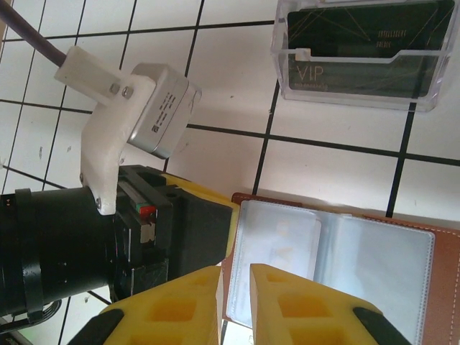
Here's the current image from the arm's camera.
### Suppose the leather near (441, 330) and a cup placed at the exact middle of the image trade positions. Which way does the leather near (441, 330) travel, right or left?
left

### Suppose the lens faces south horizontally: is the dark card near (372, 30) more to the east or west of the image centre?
west

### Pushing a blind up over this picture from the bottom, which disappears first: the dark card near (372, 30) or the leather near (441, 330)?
the leather

